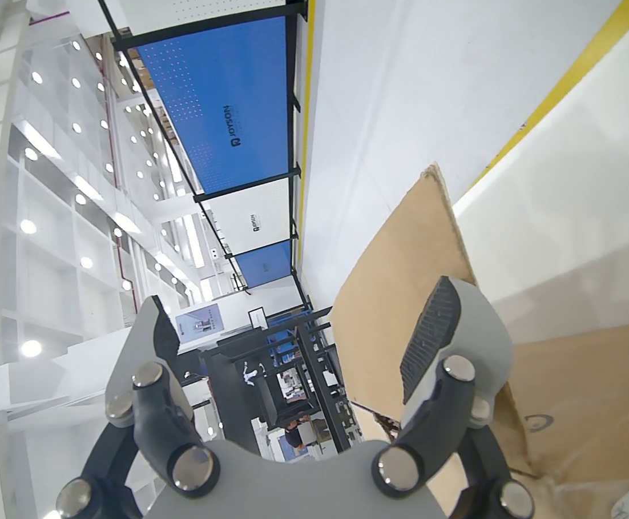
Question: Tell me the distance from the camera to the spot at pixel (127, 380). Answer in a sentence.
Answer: The spot at pixel (127, 380) sits about 3.1 inches away.

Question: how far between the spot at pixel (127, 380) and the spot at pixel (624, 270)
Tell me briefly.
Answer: About 10.8 inches, straight-line.

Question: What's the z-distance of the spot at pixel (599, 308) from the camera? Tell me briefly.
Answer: 7.3 inches.

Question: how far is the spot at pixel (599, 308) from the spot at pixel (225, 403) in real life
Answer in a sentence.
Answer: It comes to 36.6 inches.

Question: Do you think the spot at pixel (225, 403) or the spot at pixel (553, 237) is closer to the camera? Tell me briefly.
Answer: The spot at pixel (553, 237).

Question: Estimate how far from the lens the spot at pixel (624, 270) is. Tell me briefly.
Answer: About 6.5 inches from the camera.

